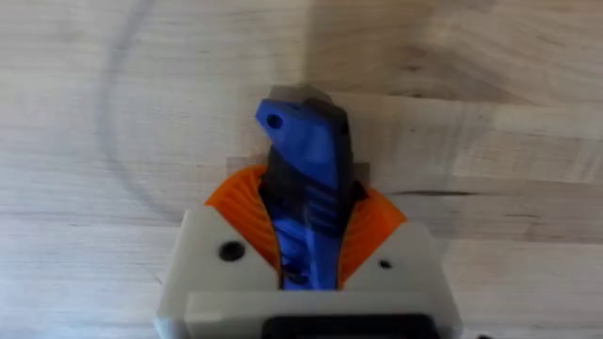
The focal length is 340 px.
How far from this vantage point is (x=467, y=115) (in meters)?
0.193

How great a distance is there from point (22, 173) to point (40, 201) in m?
0.019

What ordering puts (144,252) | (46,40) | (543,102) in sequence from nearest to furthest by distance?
(46,40) → (543,102) → (144,252)

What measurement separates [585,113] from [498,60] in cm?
6.5

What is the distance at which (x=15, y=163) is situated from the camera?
0.626 ft

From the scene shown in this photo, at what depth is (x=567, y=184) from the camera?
216 millimetres

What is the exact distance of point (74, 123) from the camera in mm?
183

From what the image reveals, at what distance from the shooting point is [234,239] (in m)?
0.155

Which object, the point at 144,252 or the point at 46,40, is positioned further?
the point at 144,252

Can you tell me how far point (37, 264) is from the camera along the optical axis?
0.720 ft

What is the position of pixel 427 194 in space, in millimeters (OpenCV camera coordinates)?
(75, 19, 213)

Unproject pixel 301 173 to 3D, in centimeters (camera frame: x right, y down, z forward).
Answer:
(-0.2, 0.5, 17.6)

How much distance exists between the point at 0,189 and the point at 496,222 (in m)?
0.301

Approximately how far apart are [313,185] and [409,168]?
0.065m

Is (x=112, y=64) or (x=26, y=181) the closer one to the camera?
(x=112, y=64)

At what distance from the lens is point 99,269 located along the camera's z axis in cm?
22.4

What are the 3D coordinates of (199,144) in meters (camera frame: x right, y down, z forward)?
(-0.059, -0.011, 0.192)

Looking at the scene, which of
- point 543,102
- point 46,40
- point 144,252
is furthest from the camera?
point 144,252

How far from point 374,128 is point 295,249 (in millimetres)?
80

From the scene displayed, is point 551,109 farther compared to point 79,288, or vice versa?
point 79,288

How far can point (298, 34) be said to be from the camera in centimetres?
17.0

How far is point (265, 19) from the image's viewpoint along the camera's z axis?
167 mm

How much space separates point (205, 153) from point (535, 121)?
0.189 m
